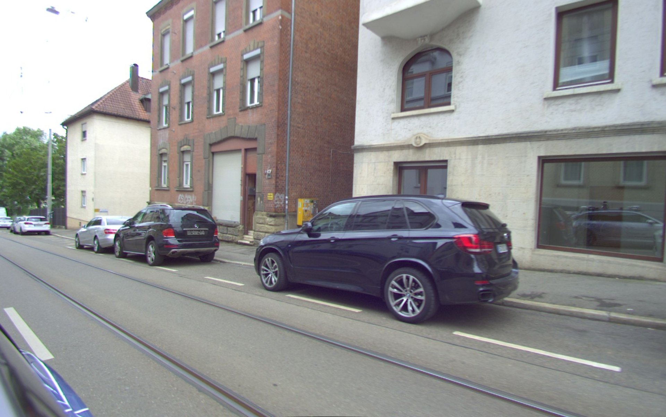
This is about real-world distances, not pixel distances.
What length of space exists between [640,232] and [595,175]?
1.89m

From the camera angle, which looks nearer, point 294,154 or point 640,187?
point 640,187

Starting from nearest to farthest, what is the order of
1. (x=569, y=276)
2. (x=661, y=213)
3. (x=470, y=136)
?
1. (x=569, y=276)
2. (x=470, y=136)
3. (x=661, y=213)

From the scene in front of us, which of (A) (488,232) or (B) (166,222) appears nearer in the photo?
(A) (488,232)

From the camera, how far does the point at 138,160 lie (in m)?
29.8

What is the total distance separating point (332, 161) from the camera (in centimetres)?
1513

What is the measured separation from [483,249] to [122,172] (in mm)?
31397

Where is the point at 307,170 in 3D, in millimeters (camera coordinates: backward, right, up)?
(-13996, -810, 1461)

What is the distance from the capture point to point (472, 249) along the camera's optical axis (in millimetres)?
4183

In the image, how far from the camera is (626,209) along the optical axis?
10.1 m

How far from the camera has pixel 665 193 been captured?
929 cm

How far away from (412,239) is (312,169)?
32.7ft

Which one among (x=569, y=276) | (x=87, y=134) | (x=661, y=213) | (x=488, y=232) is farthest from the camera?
(x=87, y=134)

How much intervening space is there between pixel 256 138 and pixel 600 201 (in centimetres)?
1254

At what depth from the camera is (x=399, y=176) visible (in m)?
9.70

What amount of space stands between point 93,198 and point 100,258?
19.1 meters

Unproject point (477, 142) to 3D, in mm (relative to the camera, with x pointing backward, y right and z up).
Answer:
(-8011, 3472, 1464)

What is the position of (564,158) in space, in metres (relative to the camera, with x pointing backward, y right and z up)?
(-7.18, 4.90, 0.97)

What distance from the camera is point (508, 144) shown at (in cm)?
759

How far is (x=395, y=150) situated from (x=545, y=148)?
352 cm

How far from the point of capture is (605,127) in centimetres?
647

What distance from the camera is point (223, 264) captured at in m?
10.8

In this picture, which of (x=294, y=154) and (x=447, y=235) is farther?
(x=294, y=154)
